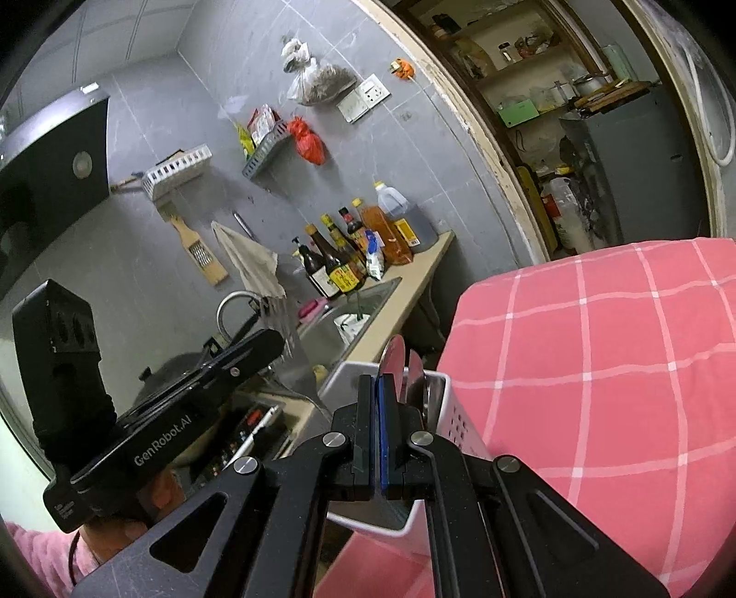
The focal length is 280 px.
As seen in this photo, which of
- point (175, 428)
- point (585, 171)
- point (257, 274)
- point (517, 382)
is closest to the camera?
point (175, 428)

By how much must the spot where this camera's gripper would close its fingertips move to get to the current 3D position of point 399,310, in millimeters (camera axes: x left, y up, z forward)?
(-66, 36, 496)

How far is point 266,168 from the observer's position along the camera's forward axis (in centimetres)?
100.5

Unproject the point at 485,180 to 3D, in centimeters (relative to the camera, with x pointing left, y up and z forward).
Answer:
(-33.0, 37.0, 69.6)

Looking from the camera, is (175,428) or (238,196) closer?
(175,428)

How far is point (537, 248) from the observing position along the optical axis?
0.75 metres

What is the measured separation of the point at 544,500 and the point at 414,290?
2.058 feet

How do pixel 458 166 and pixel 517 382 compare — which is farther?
pixel 458 166

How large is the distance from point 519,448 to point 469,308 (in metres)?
0.24

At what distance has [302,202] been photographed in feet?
3.54

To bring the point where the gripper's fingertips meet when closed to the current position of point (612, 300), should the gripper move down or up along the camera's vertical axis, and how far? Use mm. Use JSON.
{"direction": "up", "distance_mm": 49}

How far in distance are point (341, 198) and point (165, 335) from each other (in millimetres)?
765

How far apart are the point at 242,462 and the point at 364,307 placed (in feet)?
2.63

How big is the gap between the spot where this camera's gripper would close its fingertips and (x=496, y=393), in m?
0.22

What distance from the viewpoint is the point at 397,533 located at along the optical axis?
106 millimetres

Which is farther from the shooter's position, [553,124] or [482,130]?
[553,124]

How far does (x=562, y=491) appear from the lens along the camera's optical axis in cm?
15.8

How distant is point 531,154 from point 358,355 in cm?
189.6

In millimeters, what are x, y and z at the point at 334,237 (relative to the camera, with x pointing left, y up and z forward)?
(122, 249, 947)

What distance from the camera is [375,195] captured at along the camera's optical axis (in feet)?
2.96

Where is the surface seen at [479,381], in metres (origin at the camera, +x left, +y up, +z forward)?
(-0.133, -0.086, 0.318)

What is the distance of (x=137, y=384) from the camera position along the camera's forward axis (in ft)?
1.97

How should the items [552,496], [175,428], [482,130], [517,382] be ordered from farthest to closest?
[482,130] → [517,382] → [175,428] → [552,496]

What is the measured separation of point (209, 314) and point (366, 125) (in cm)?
77.5

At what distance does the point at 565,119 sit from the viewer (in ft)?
2.76

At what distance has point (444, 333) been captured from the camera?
108.6 cm

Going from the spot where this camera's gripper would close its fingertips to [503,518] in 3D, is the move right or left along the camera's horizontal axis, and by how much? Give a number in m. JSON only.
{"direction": "right", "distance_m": 0.032}
